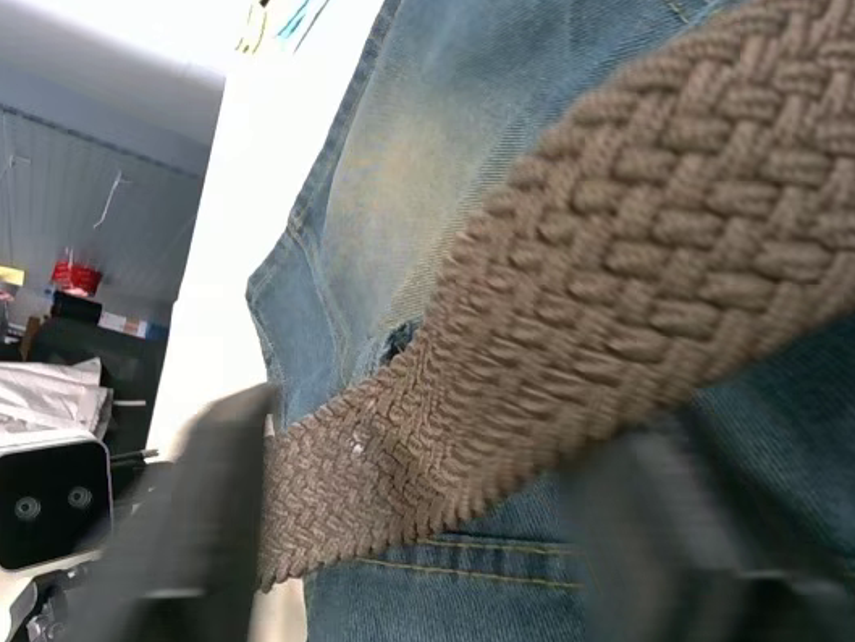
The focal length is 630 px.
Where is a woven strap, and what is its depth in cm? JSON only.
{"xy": [699, 217], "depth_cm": 6.3}
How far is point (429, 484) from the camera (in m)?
0.10
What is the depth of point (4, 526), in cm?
21.4
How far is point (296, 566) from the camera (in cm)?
12.1
